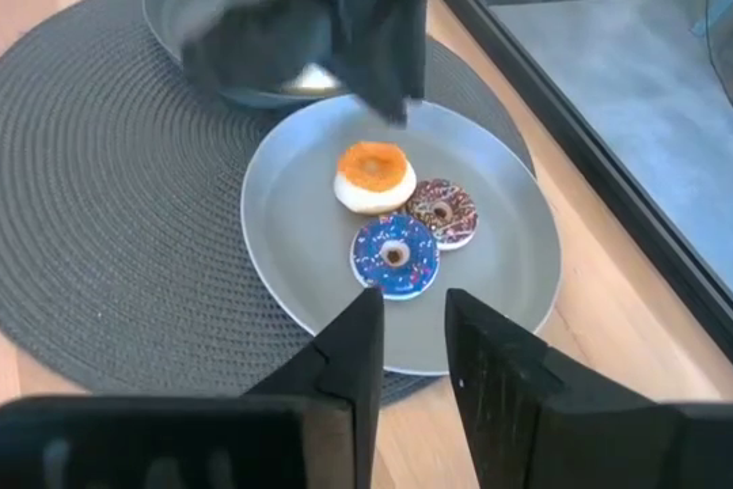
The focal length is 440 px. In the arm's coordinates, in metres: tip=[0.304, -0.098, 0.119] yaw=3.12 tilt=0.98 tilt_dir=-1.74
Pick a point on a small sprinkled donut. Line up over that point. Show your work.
Small sprinkled donut: pixel (392, 251)
Going straight down, the gripper lands at: (332, 429)
Gap right in the picture: about 0.025 m
Gap up in the picture: about 0.087 m
Picture right, in the arm's axes = (cos(yaw), sin(yaw)) = (cos(3.12), sin(3.12)) = (-1.000, 0.022)
Picture up, in the arm's axes = (-sin(yaw), cos(yaw)) = (-0.022, -1.000)
Move = gap right * picture right + gap up * picture up = 0.025 * (-1.000, 0.022) + 0.087 * (-0.022, -1.000) = (-0.027, -0.086) m
New position = tip + move = (0.304, -0.098) + (-0.027, -0.086) = (0.277, -0.184) m
Length of the move = sqrt((-0.027)^2 + (-0.086)^2) = 0.090 m
Lined up already (within 0.02 m)? 0.090 >= 0.02, so no
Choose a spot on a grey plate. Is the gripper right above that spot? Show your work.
Grey plate: pixel (300, 226)
Going straight down, the gripper lands at: (332, 429)
Gap right in the picture: about -0.025 m
Gap up in the picture: about 0.109 m
Picture right, in the arm's axes = (cos(yaw), sin(yaw)) = (cos(3.12), sin(3.12)) = (-1.000, 0.022)
Picture up, in the arm's axes = (-sin(yaw), cos(yaw)) = (-0.022, -1.000)
Move = gap right * picture right + gap up * picture up = -0.025 * (-1.000, 0.022) + 0.109 * (-0.022, -1.000) = (0.023, -0.110) m
New position = tip + move = (0.304, -0.098) + (0.023, -0.110) = (0.327, -0.208) m
Length of the move = sqrt(0.023^2 + (-0.110)^2) = 0.112 m
Lined up (within 0.02 m)? 0.112 >= 0.02, so no
